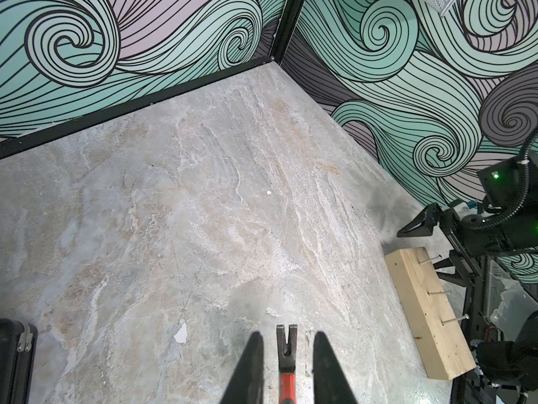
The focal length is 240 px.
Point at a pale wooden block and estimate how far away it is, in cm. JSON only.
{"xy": [426, 312], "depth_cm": 41.6}
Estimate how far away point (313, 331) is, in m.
0.358
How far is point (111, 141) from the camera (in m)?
0.364
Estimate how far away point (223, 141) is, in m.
0.448
